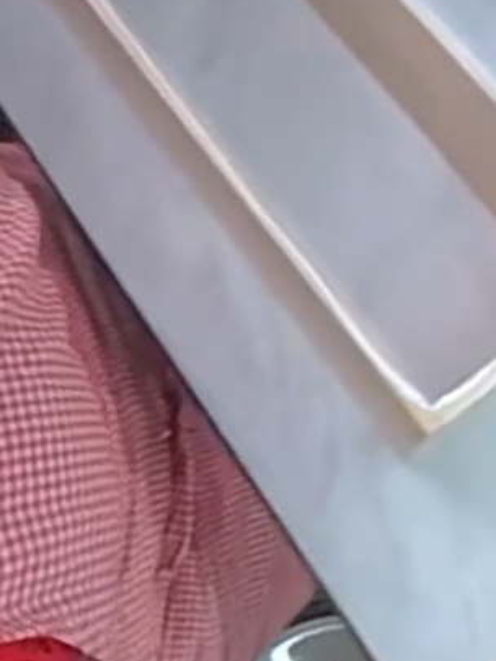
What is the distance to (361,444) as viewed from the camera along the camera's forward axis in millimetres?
493

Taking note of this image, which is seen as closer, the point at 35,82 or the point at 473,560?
the point at 473,560

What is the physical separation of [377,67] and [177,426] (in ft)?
0.710

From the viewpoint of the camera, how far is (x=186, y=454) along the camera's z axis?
0.543 meters

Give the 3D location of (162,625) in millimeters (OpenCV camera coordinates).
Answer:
(-40, 139, 505)

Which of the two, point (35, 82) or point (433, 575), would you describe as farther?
point (35, 82)

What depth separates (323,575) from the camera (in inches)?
18.96

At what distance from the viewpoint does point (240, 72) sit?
1.797 ft

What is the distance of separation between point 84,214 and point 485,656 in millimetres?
285

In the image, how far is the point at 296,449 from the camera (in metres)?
0.495

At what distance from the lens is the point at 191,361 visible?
1.676ft

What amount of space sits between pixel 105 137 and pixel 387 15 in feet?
0.530

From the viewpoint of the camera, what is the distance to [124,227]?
20.59 inches

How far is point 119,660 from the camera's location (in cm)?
48.4

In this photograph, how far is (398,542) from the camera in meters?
0.478

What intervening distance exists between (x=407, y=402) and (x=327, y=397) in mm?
94

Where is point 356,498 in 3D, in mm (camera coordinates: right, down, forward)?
(51, 78, 487)

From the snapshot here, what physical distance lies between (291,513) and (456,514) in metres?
0.077

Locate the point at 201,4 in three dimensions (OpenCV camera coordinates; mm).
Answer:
(-26, -182, 550)

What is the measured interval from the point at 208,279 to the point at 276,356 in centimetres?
5.2
